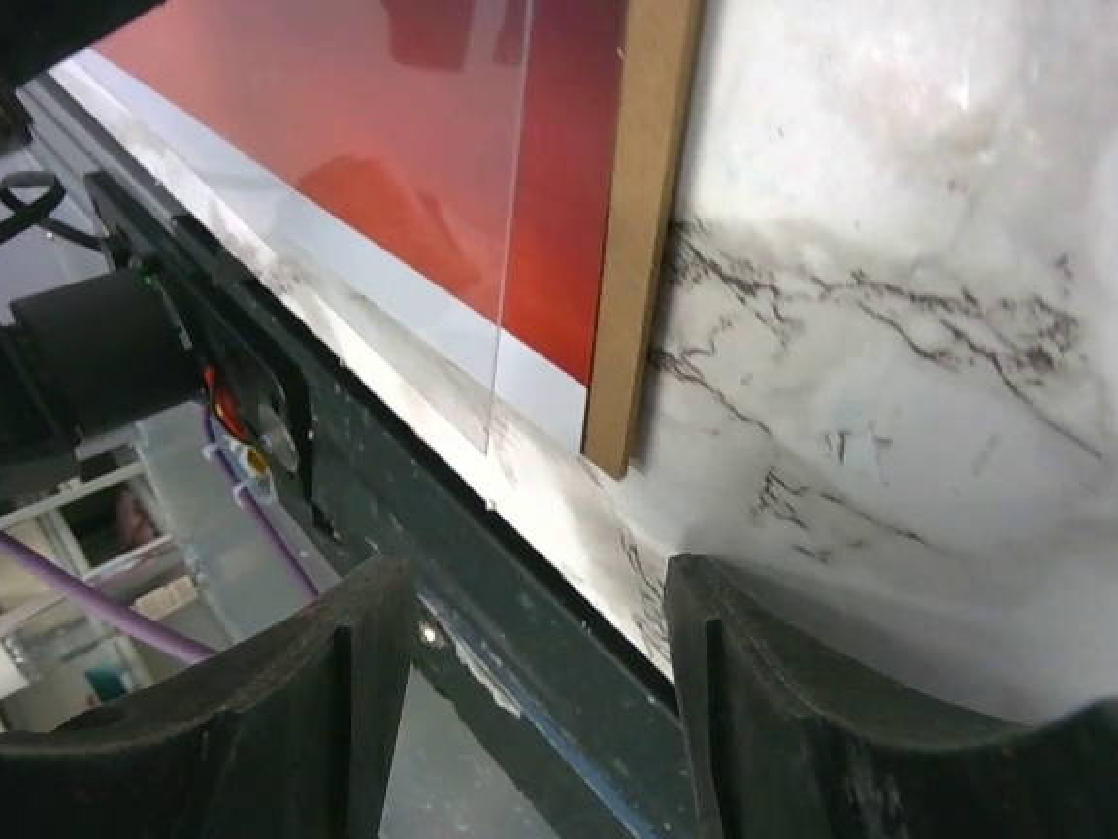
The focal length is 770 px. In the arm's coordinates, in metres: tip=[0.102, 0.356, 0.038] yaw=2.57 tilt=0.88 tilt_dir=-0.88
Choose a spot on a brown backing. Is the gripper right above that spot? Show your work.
Brown backing: at (664, 28)
Spot straight below the gripper: (628, 518)
Gap right in the picture: about 0.007 m
Gap up in the picture: about 0.093 m
Picture right, in the arm's axes = (cos(yaw), sin(yaw)) = (cos(2.57), sin(2.57)) = (-0.841, 0.541)
Picture up, in the arm's axes = (-sin(yaw), cos(yaw)) = (-0.541, -0.841)
Move = gap right * picture right + gap up * picture up = 0.007 * (-0.841, 0.541) + 0.093 * (-0.541, -0.841) = (-0.056, -0.074) m
Target = tip + move = (0.102, 0.356) + (-0.056, -0.074) = (0.046, 0.282) m
Length of the move = sqrt((-0.056)^2 + (-0.074)^2) = 0.093 m
Lined up (within 0.02 m)? 0.093 >= 0.02, so no
